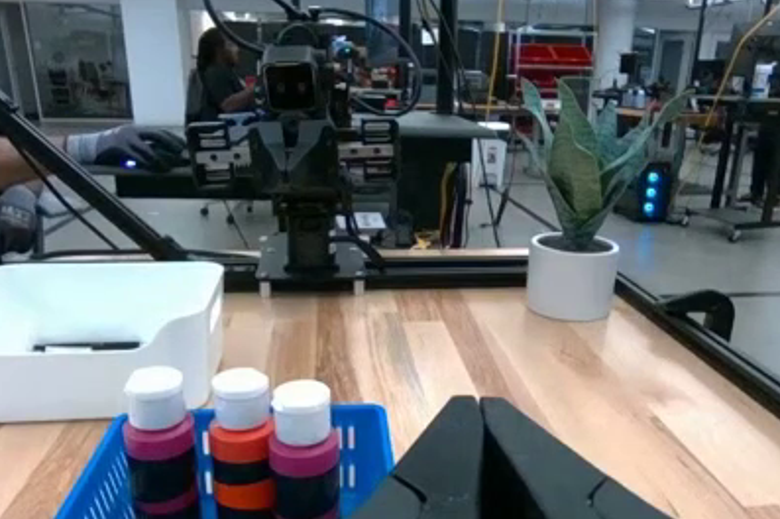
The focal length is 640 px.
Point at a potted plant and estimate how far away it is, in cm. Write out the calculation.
Location: (586, 160)
Endpoints: (579, 319), (602, 108)
Size in pixels = √((602 − 579)² + (319 − 108)²) = 212 px
Actual size ≈ 21.8 cm
Distance = focal length × actual size / size in pixels = 640 × 21.8 / 212 = 65.8 cm
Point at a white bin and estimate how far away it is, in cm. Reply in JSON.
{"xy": [118, 301], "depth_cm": 56.5}
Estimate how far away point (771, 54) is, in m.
4.011
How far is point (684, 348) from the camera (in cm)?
62.6
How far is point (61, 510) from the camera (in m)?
0.282
